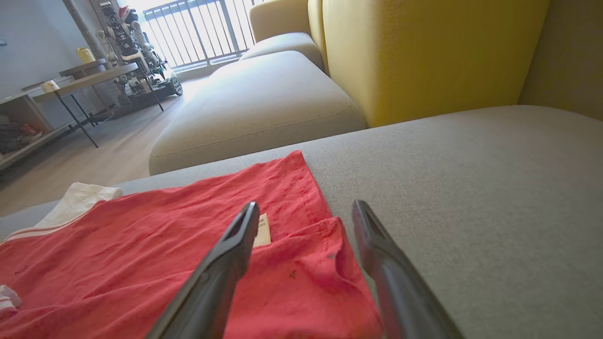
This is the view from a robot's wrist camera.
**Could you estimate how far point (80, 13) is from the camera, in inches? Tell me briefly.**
The range from the camera to point (80, 13) is 93 inches.

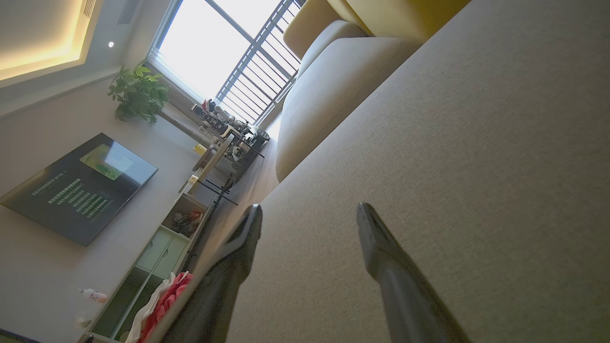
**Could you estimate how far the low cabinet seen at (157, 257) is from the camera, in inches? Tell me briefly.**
The range from the camera to the low cabinet seen at (157, 257) is 82 inches.

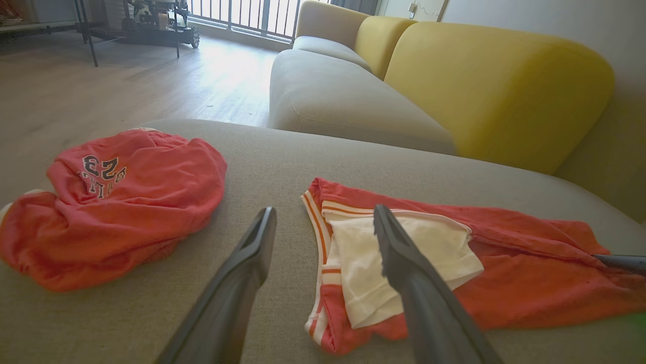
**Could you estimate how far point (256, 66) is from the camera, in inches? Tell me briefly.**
The range from the camera to point (256, 66) is 94 inches.

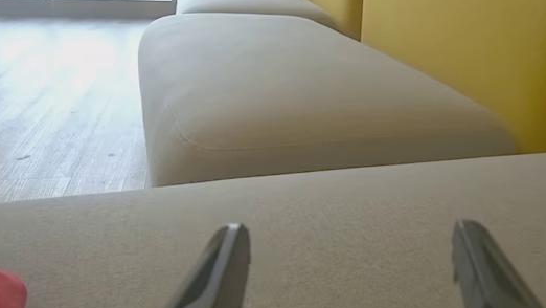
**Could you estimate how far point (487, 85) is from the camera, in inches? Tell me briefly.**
The range from the camera to point (487, 85) is 38 inches.

